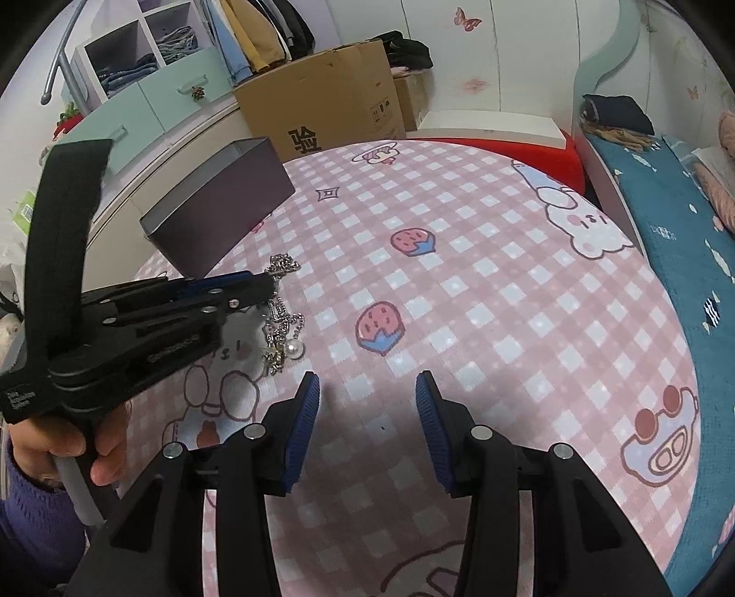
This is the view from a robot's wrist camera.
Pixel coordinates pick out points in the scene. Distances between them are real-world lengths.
[INFO] Distance (the spot at pixel 150,366, the spot at pixel 421,356): 4.7 inches.
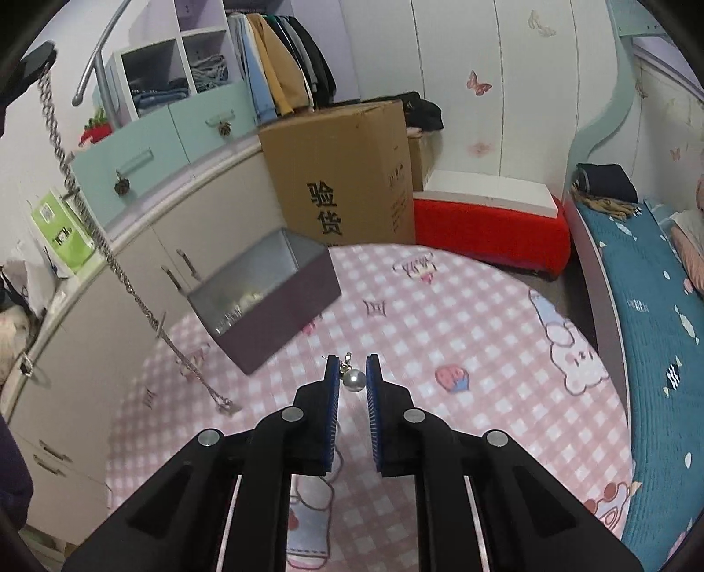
[INFO] Distance (the spot at pixel 163,342, the spot at pixel 333,114): 29.6 inches.
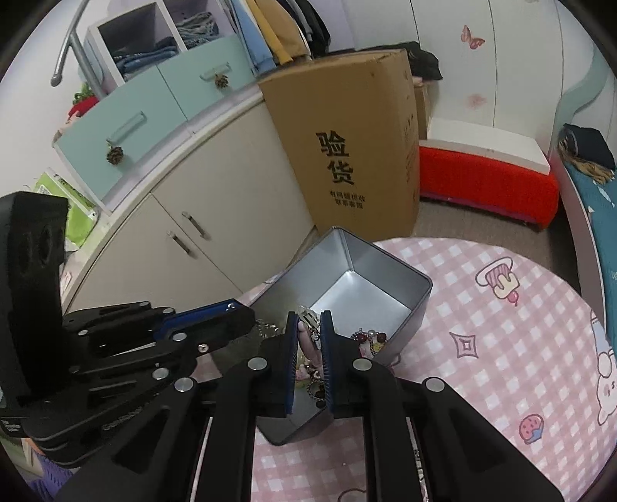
[INFO] Distance (the spot at pixel 403,311, the spot at pixel 341,242): 3.3 inches.
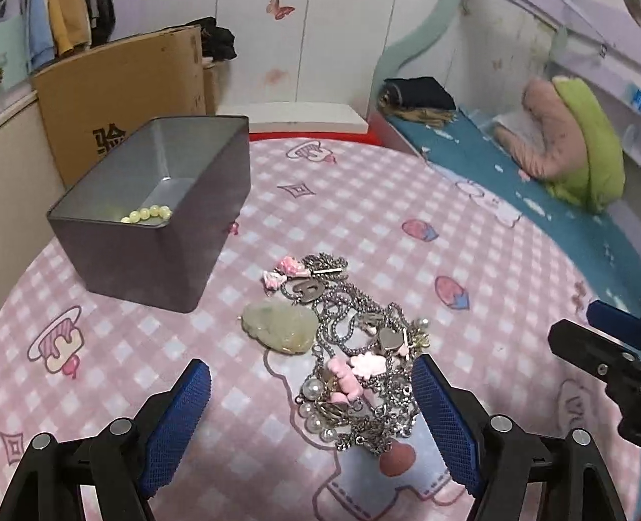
[INFO] Distance (the spot at pixel 217,390, the spot at pixel 252,488): 2.2 inches.
